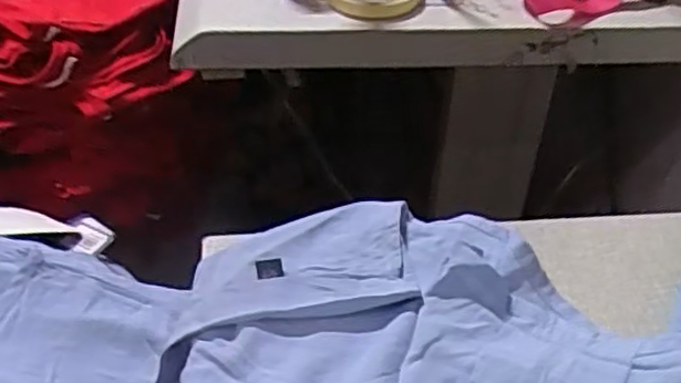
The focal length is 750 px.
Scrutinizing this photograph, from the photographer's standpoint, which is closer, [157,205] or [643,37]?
[643,37]

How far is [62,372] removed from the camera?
0.583 m

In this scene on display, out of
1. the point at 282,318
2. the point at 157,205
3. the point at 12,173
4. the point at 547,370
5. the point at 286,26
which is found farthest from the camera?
the point at 157,205

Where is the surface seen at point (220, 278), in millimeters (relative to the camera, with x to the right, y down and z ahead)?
(-68, 50, 434)

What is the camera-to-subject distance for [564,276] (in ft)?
1.511

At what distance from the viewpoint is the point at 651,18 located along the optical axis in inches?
28.23

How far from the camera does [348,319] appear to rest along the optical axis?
0.418 m

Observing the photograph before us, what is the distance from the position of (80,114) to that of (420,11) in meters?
0.386

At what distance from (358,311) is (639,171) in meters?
0.646

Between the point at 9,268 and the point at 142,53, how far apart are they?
0.296 metres

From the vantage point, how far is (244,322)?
411mm

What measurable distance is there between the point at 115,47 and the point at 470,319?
0.557 meters

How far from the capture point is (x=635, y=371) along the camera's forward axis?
0.368 meters

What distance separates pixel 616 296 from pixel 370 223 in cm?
15.9

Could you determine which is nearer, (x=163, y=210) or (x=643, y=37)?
(x=643, y=37)

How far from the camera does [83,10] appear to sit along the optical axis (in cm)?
83.2

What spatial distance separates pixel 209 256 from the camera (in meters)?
0.463

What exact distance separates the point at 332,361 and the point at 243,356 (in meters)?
0.048

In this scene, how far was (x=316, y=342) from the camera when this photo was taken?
0.409 meters

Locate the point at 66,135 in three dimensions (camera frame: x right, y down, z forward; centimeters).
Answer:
(-29.5, -5.9, 84.1)

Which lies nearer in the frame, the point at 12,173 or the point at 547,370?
the point at 547,370

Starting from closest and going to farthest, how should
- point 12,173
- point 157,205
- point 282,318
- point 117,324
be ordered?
point 282,318 → point 117,324 → point 12,173 → point 157,205

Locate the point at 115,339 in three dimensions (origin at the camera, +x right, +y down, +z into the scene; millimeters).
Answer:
(-181, 120, 615)
